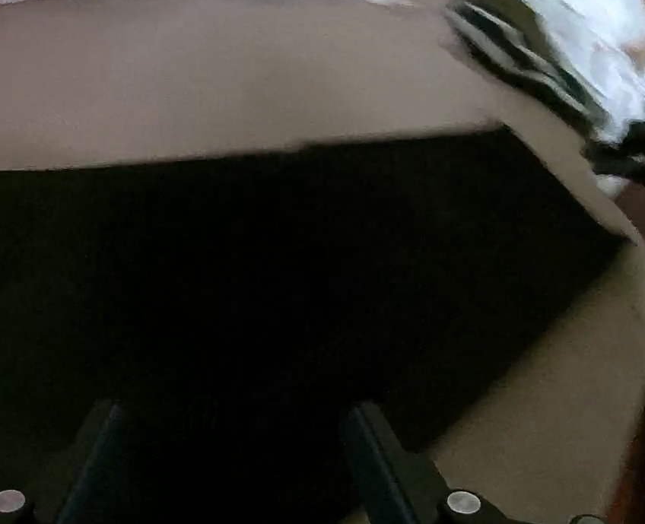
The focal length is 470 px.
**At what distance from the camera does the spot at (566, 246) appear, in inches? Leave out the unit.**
15.1

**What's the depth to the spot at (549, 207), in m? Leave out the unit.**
0.416

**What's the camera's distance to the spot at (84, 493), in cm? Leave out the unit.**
7.4

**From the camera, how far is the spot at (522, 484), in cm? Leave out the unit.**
21.8

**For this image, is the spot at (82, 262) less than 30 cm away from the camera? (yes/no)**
yes

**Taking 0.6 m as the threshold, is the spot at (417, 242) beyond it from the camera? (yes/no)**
no

